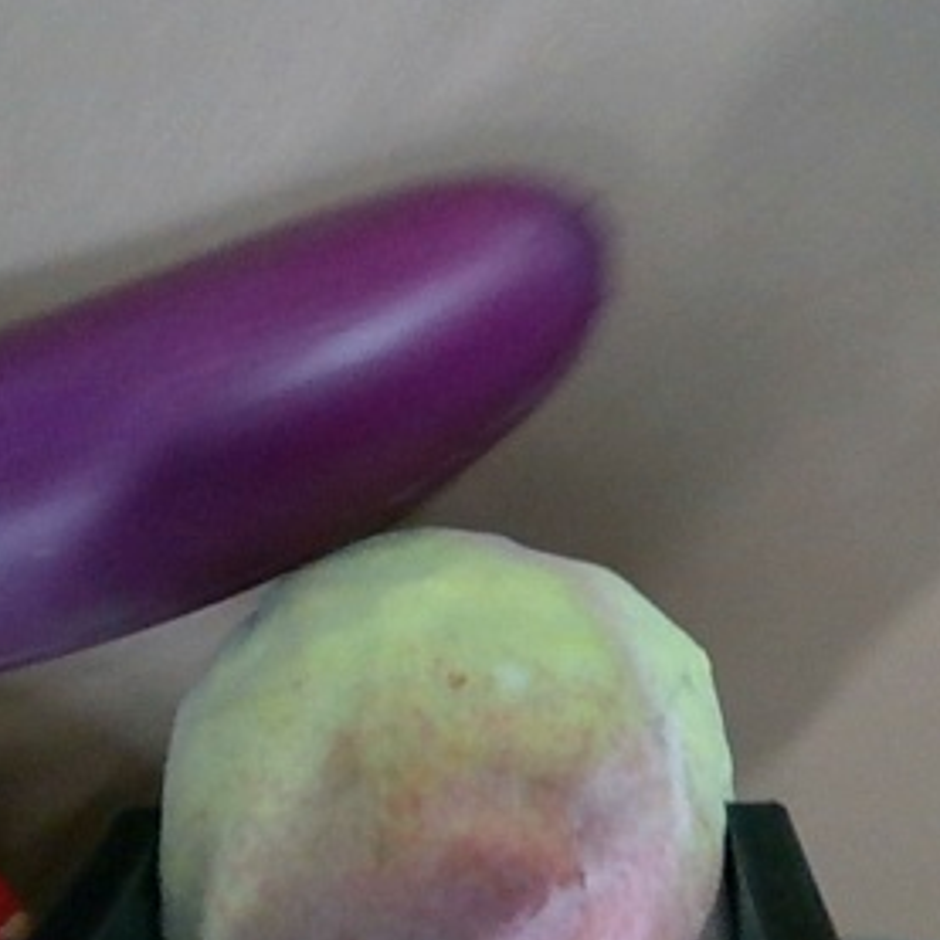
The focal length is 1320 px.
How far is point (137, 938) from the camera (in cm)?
13.5
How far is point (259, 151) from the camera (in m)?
0.17
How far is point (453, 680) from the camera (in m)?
0.14
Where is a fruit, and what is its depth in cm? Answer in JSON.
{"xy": [449, 782], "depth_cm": 12.9}
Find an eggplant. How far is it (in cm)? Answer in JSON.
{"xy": [42, 490], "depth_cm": 13.9}
